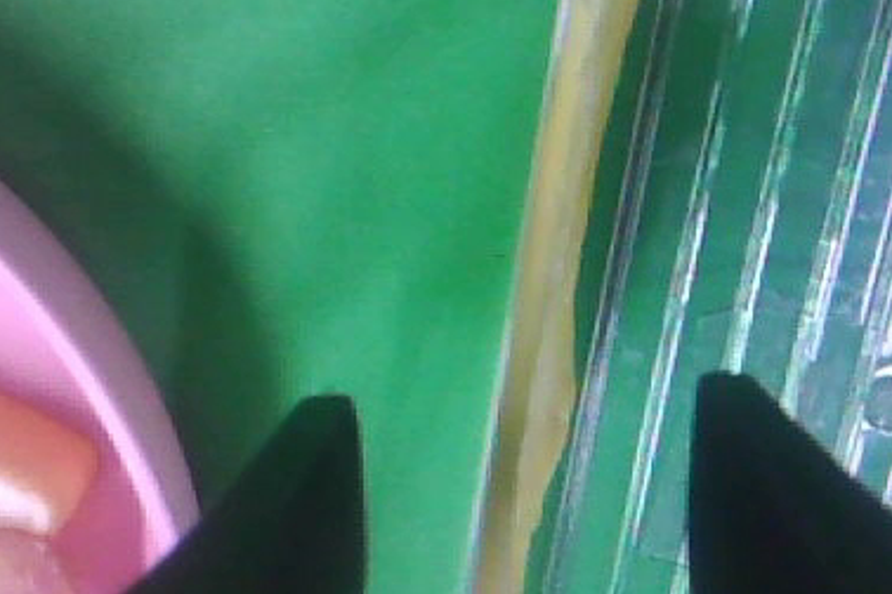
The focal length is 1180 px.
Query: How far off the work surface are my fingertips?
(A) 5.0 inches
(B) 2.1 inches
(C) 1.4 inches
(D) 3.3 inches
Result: (D) 3.3 inches
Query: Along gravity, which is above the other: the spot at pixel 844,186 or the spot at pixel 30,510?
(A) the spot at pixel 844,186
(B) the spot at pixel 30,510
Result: (B) the spot at pixel 30,510
